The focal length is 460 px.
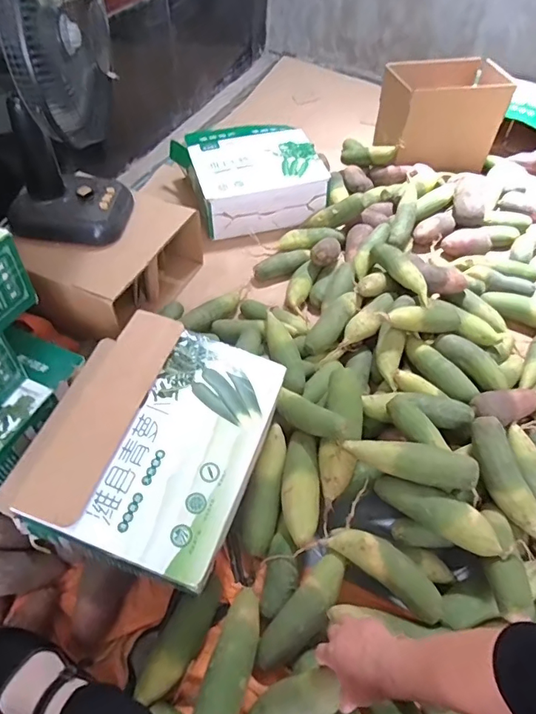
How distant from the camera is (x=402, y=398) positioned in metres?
0.85

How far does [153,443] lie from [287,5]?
7.118 feet

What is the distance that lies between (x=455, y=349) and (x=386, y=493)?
0.37 meters

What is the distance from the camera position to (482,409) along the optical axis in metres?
0.85

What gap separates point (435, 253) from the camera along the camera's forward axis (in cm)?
127.4

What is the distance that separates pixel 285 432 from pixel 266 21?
204.3 cm

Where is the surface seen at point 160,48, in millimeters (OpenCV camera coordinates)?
(-344, -990, 1479)

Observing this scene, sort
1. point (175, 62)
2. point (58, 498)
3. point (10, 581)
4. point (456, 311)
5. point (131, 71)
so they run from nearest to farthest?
1. point (58, 498)
2. point (10, 581)
3. point (456, 311)
4. point (131, 71)
5. point (175, 62)

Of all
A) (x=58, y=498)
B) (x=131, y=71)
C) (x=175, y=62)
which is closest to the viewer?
(x=58, y=498)

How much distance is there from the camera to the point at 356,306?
105.1 centimetres

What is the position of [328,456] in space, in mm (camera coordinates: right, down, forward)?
(106, 173, 801)

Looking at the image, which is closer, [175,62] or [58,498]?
[58,498]

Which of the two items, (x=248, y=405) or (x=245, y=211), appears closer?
(x=248, y=405)

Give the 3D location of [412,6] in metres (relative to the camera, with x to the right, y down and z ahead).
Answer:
(0.585, -1.418, 1.861)

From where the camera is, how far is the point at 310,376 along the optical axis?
0.97 metres

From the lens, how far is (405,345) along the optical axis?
3.279 ft

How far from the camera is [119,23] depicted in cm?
131.2

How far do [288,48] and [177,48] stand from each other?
32.62 inches

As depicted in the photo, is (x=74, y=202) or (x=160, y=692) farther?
(x=74, y=202)

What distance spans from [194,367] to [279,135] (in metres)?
0.99

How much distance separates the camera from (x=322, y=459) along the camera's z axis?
0.81 meters

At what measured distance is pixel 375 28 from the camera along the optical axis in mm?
1934

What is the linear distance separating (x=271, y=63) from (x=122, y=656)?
7.641 ft
